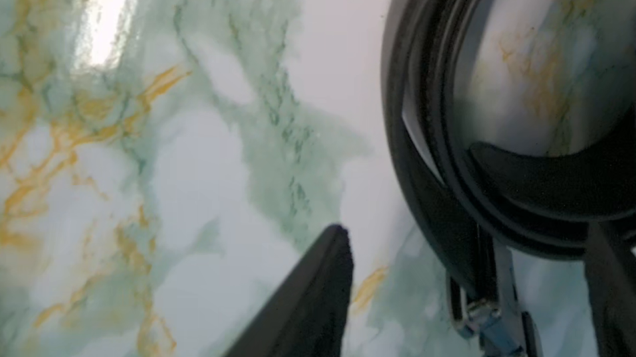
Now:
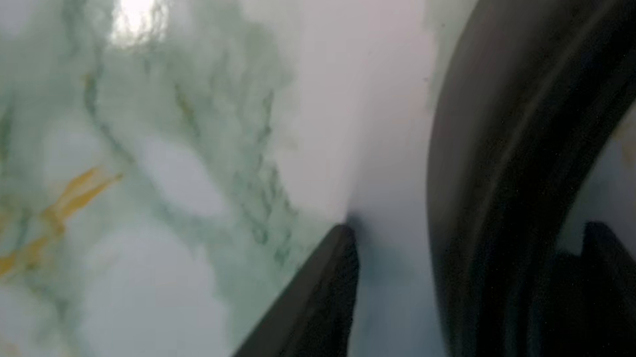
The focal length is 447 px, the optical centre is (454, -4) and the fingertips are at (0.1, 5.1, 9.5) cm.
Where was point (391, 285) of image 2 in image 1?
[358, 159]
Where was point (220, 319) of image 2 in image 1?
[244, 179]
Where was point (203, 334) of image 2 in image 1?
[231, 191]
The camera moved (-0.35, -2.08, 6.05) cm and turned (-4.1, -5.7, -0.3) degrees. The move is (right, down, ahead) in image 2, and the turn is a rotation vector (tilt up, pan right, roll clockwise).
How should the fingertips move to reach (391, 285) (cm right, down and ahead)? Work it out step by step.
In image 1: (358, 159)
Lens distortion: small
Corrected for the turn = (358, 159) rotated by (4.1, 5.7, 0.3) degrees = (405, 121)
Parallax in y = 121 − 285 = -164 px
Pixels from centre = 121 − (-4) = 125 px
Depth = (focal length × move down − pixels from centre × move ahead) ÷ parallax = (447 × (-2.08) − 125 × 6.05) ÷ (-164) = (-929.76 − 756.25) ÷ (-164) = -1686.01 ÷ (-164) = 10.3 cm
Right of the camera ≈ -1.5 cm
Down from the camera ≈ 6.2 cm
Offset = (right, down, depth) − fingertips = (-1.5, 6.2, 10.3) − (0.1, 5.1, 9.5) = (-1.6, 1.1, 0.8) cm
Between the fingers? maybe
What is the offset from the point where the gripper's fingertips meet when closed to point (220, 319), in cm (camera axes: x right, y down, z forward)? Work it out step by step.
In image 1: (244, 179)
Lens distortion: small
Corrected for the turn = (244, 179) rotated by (4.1, 5.7, 0.3) degrees = (300, 135)
Parallax in y = 135 − 319 = -184 px
Pixels from centre = 135 − (-4) = 139 px
Depth = (focal length × move down − pixels from centre × move ahead) ÷ parallax = (447 × (-2.08) − 139 × 6.05) ÷ (-184) = (-929.76 − 840.95) ÷ (-184) = -1770.71 ÷ (-184) = 9.6 cm
Right of the camera ≈ -5.1 cm
Down from the camera ≈ 6.5 cm
Offset = (right, down, depth) − fingertips = (-5.1, 6.5, 9.6) − (0.1, 5.1, 9.5) = (-5.2, 1.4, 0.1) cm
Between the fingers? no
